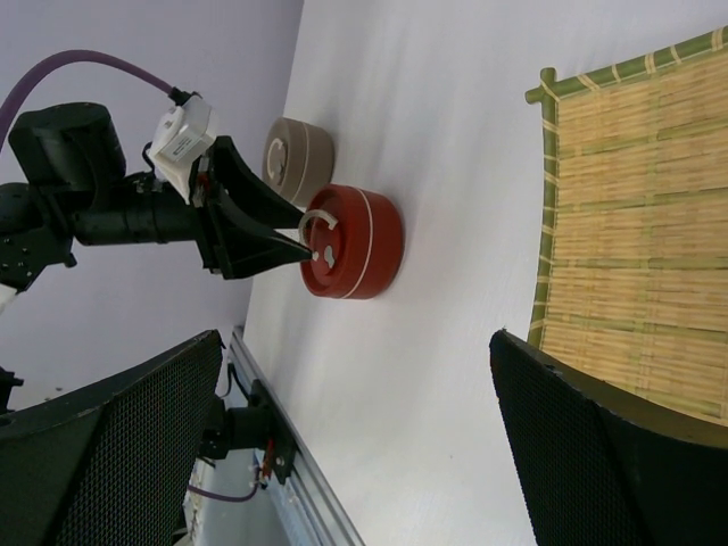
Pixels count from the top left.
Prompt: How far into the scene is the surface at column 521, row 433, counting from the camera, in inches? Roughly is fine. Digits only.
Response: 5

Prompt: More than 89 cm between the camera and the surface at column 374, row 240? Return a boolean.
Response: False

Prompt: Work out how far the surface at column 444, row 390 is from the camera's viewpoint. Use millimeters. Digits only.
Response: 371

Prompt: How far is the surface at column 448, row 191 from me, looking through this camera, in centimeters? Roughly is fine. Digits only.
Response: 39

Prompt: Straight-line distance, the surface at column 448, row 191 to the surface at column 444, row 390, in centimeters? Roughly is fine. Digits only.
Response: 17

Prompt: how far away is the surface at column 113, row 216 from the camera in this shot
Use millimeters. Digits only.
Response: 373

